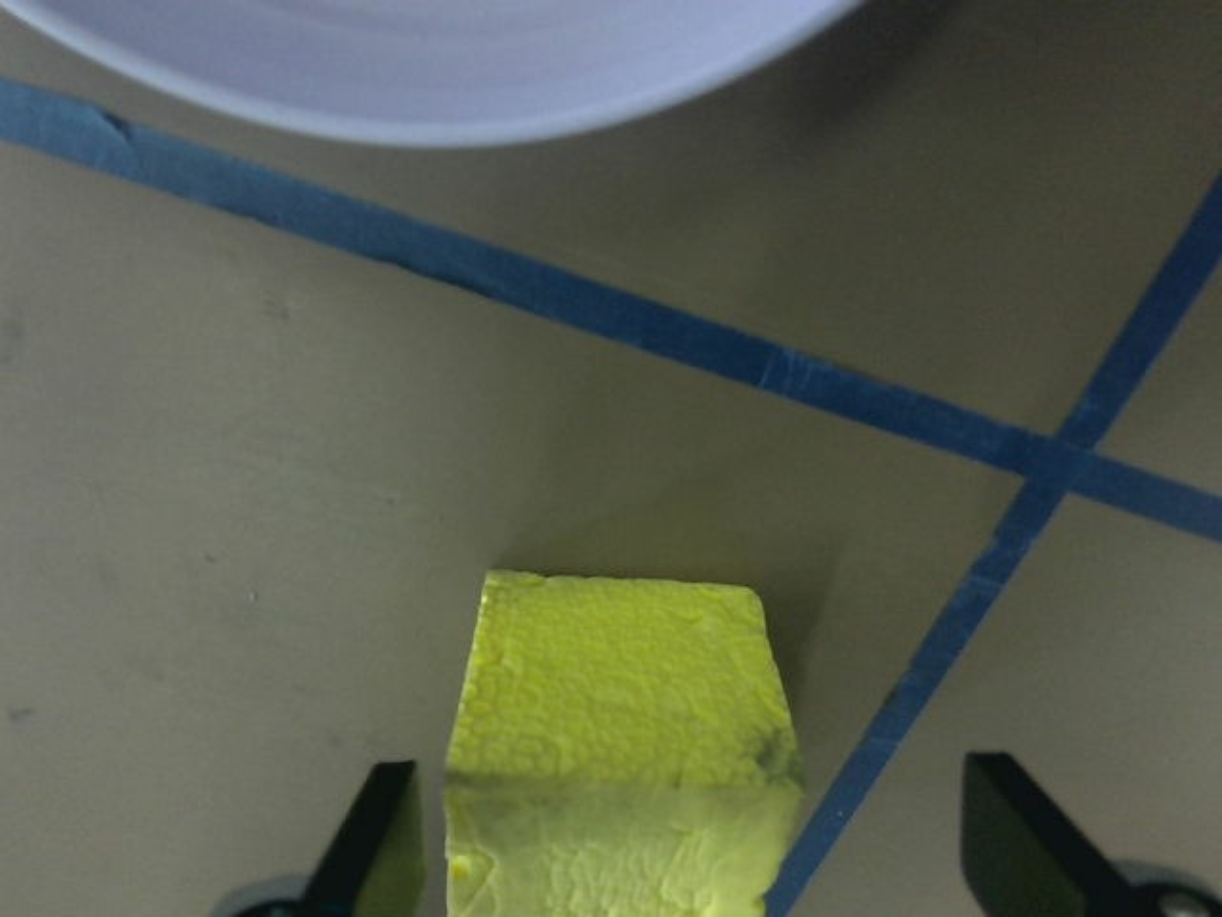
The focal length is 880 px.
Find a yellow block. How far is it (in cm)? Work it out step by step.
Pixel: (619, 734)
Endpoints: (451, 743), (797, 743)
Size in the image = 797 − 451 = 346 px
Real size ≈ 5.8 cm
Depth = focal length × real size / size in the image = 880 × 5.8 / 346 = 14.8 cm
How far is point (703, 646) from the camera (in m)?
0.173
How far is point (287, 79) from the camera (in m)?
0.127
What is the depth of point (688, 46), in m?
0.126
